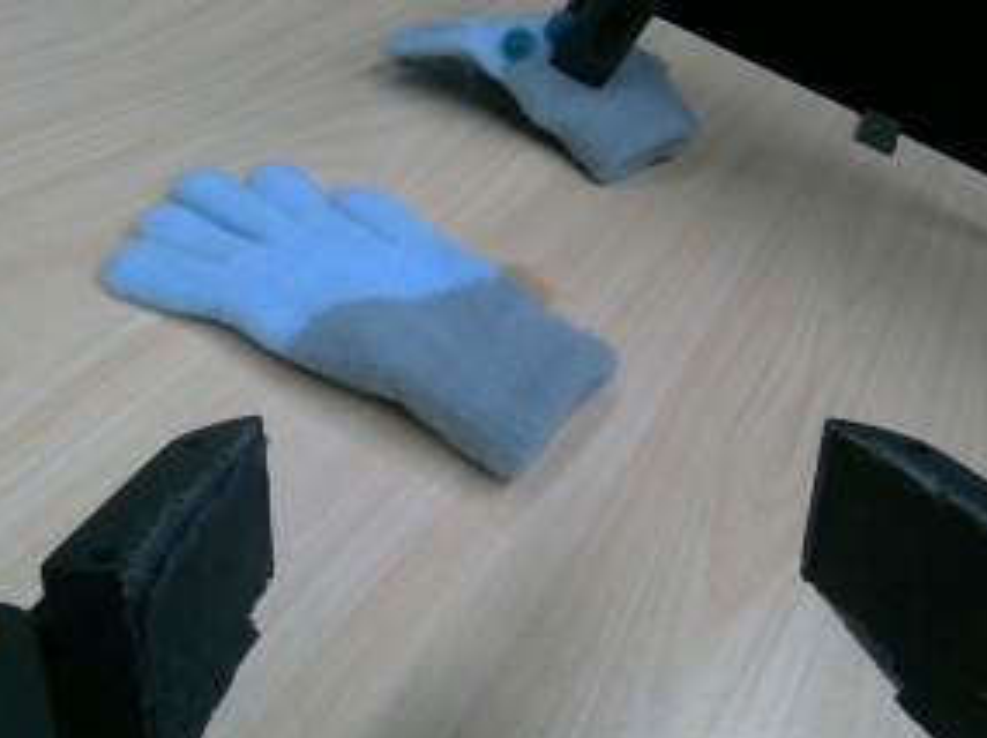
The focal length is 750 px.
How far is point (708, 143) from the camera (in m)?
0.34
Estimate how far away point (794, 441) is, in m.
0.22
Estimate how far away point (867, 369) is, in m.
0.25
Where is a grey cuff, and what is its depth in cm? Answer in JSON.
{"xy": [465, 355], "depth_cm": 18.6}
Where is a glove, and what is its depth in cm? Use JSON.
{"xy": [320, 268], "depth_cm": 20.5}
